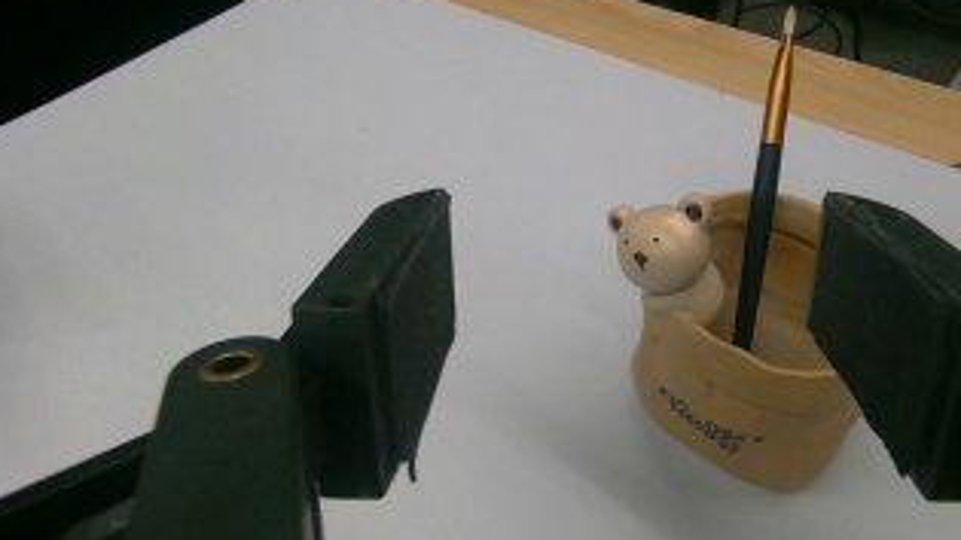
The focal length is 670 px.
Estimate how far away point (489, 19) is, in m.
0.49
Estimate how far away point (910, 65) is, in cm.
157.0
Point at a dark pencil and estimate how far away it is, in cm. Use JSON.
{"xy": [752, 282], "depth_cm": 21.4}
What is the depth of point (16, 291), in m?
0.34
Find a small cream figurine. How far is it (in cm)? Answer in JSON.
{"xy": [666, 245], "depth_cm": 18.6}
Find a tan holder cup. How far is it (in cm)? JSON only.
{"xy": [755, 407], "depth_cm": 19.5}
